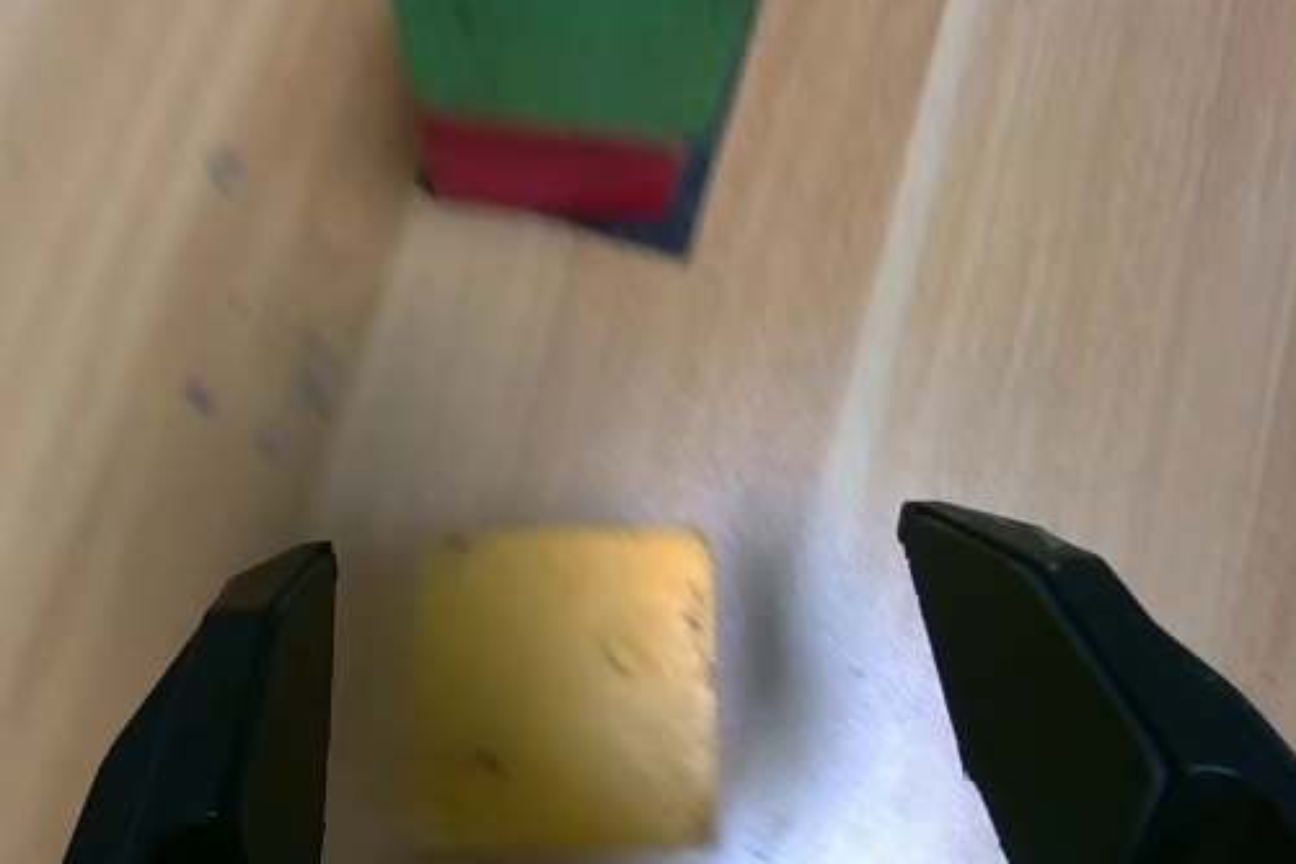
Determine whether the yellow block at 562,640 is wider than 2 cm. Yes.
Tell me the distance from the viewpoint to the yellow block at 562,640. Approx. 0.132 m.
